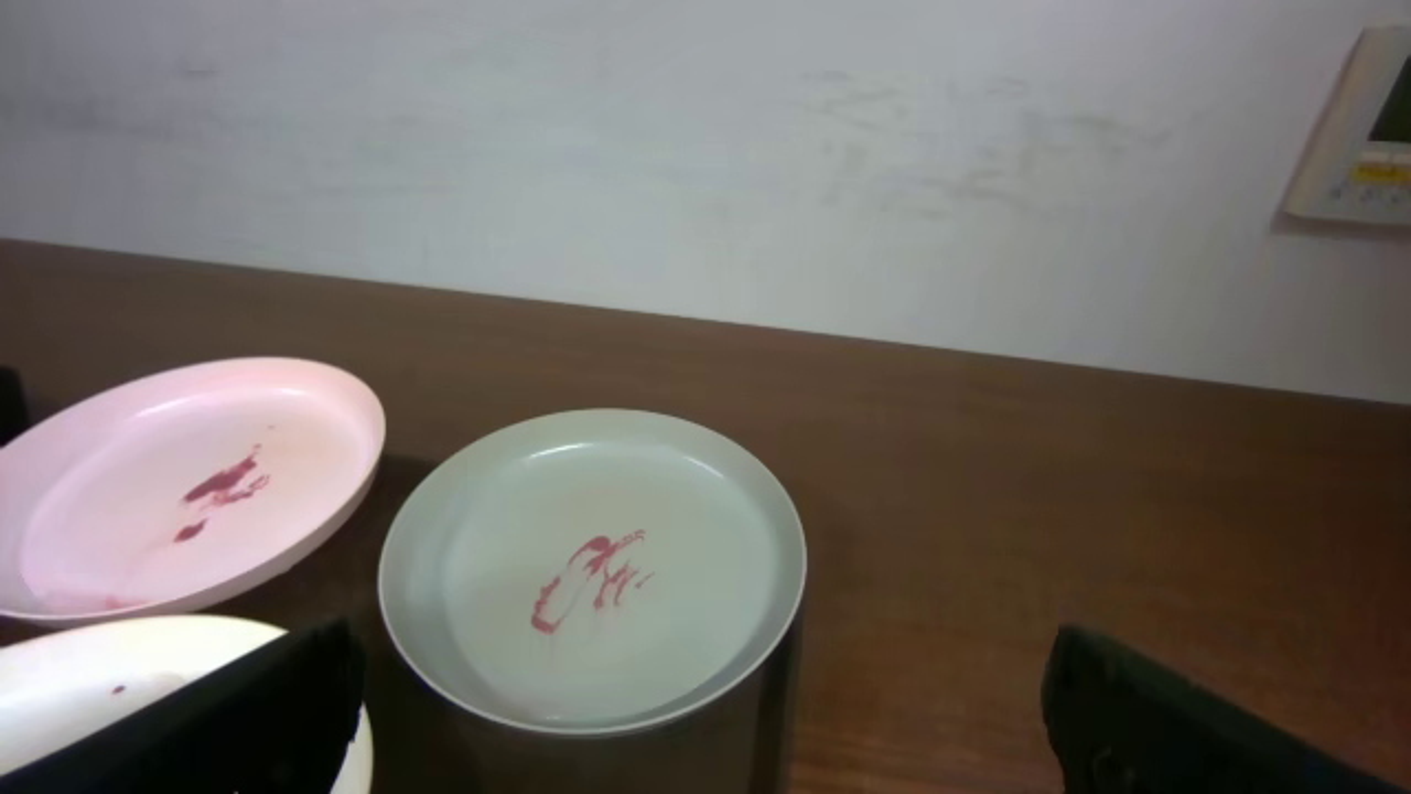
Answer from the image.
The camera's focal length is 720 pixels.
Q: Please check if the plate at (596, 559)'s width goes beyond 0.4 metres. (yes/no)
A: No
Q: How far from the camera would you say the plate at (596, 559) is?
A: 0.341 metres
